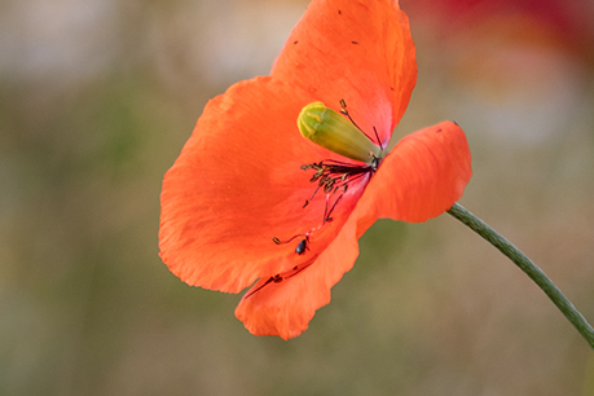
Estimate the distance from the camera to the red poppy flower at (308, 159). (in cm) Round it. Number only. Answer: 21
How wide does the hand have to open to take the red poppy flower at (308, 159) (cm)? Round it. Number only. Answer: 4
